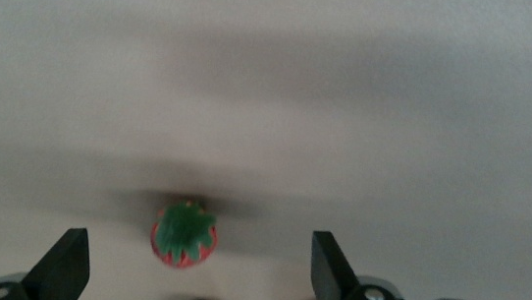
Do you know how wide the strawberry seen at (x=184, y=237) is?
~29mm

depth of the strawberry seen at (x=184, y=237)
~168mm

